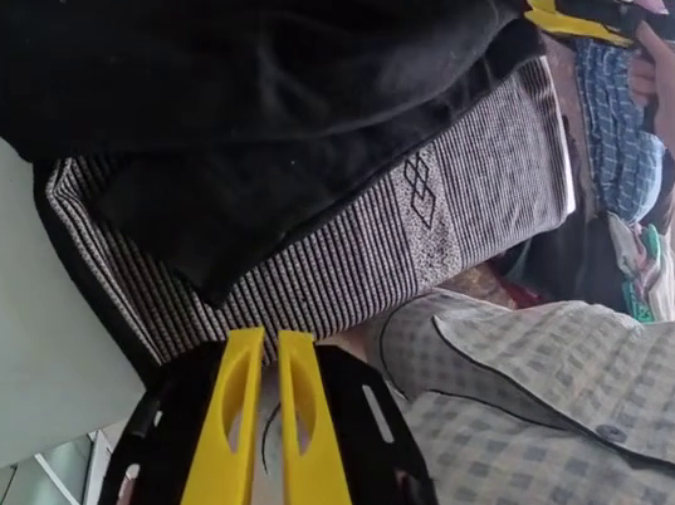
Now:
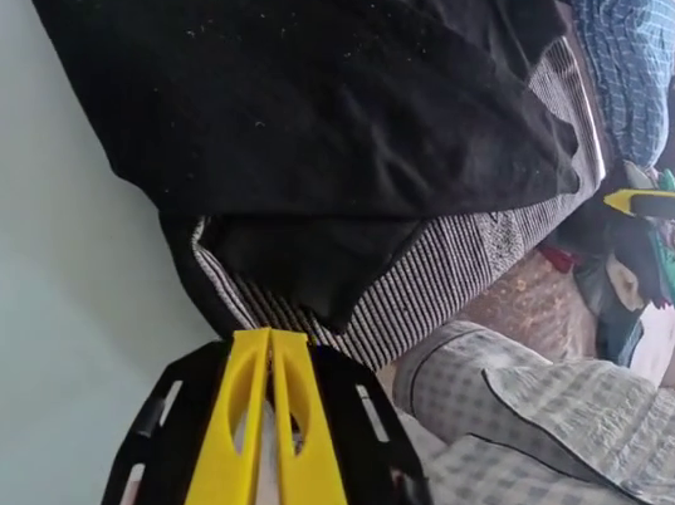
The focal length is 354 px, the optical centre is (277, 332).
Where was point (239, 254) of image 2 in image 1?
[116, 212]
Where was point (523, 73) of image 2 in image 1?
[483, 78]
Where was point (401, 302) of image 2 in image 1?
[300, 291]
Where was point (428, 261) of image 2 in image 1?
[336, 253]
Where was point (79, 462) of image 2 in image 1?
out of view
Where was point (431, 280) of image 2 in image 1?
[340, 275]
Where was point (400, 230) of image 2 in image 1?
[302, 210]
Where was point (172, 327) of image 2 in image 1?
[54, 277]
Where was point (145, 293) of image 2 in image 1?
[33, 239]
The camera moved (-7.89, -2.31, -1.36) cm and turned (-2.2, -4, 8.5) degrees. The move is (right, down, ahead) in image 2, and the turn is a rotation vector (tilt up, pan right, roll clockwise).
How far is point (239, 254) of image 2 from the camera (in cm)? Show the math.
Match in image 1: (116, 212)
Lens distortion: too large to triangulate
Depth by eye ~ 24.3 cm
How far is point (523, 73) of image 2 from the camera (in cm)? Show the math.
Match in image 1: (483, 78)
Lens distortion: too large to triangulate
Depth by eye ~ 29.1 cm
